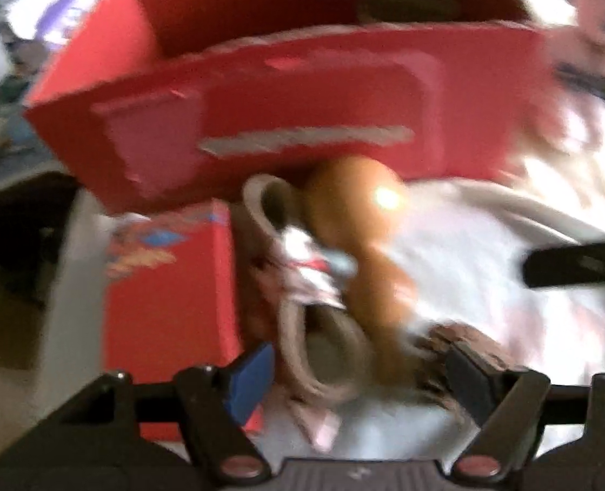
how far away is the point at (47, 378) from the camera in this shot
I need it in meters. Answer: 0.257 m
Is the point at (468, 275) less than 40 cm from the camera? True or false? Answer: True
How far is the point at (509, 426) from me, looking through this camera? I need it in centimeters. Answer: 6.6 cm
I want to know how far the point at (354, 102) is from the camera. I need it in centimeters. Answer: 19.9 cm
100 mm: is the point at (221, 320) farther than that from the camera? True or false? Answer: True
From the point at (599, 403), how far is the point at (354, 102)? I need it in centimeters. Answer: 17.7 cm
